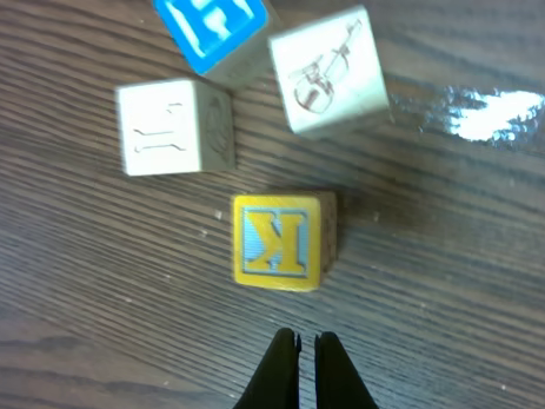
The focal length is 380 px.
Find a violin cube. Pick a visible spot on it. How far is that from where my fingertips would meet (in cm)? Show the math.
Where the fingertips would meet: at (315, 351), depth: about 9.5 cm
Violin cube: at (326, 64), depth: about 11.4 cm
Forward = object depth - fingertip depth = 11.4 - 9.5 = 1.9 cm
Right of the fingertips: about 0.3 cm
Down from the fingertips: about -7.8 cm
Total distance = sqrt(forward^2 + right^2 + down^2) = sqrt(1.9^2 + 0.3^2 + (-7.8)^2) = 8.0 cm
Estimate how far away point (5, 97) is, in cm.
17.7
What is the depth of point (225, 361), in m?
0.167
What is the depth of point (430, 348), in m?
0.147
